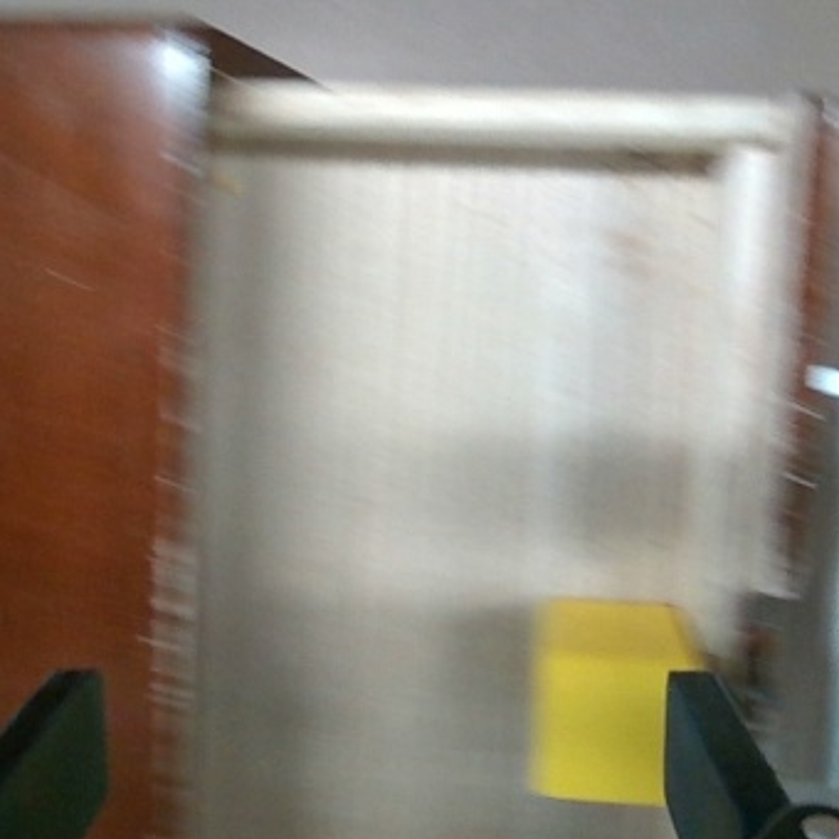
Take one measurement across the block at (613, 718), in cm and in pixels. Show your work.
True span: about 6.6 cm
Edges: (608, 804), (622, 602)
Span in the image = sqrt((622 - 608)^2 + (804 - 602)^2) = 202 px
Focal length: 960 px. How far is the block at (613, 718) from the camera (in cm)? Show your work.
Depth = focal length * true span / span in the image = 960 * 6.6 / 202 = 31.4 cm
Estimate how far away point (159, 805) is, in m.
0.27
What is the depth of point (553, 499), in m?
0.34
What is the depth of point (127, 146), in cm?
25.3
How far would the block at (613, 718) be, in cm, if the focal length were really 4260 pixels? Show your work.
Depth = focal length * true span / span in the image = 4260 * 6.6 / 202 = 139.2 cm
